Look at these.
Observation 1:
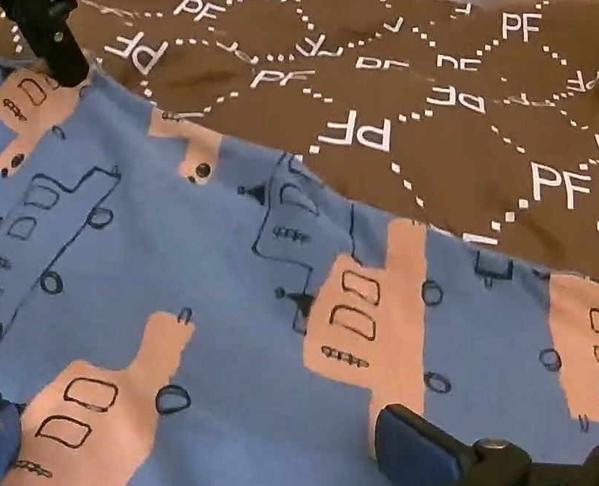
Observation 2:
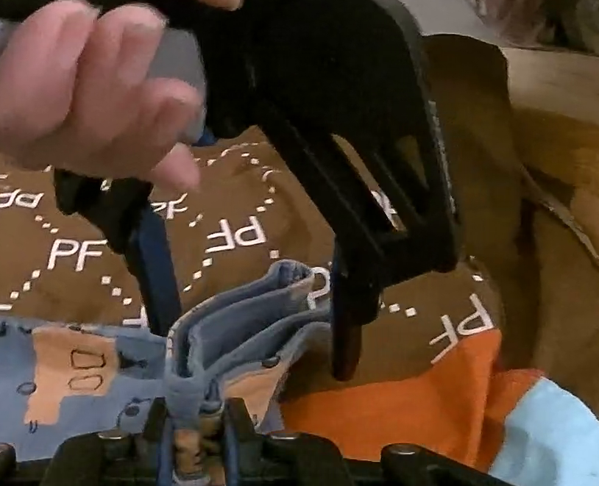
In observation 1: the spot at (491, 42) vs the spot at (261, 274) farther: The spot at (491, 42)
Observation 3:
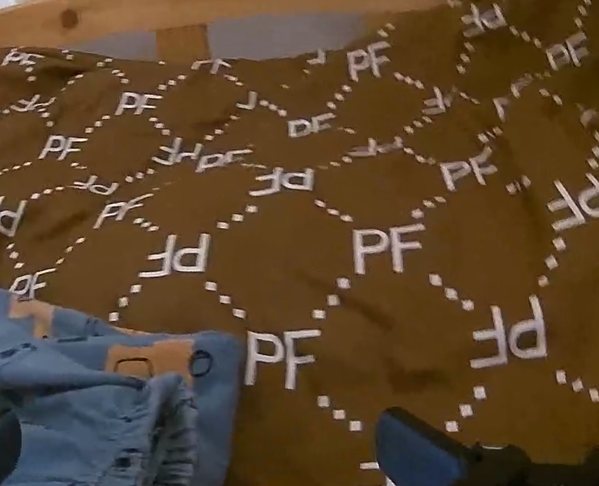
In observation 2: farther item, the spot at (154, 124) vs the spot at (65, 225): The spot at (65, 225)
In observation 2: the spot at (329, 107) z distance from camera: 14.3 centimeters
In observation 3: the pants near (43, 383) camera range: 17.9 centimeters
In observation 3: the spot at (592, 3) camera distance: 31.5 centimeters
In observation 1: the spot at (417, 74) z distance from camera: 30.9 centimeters
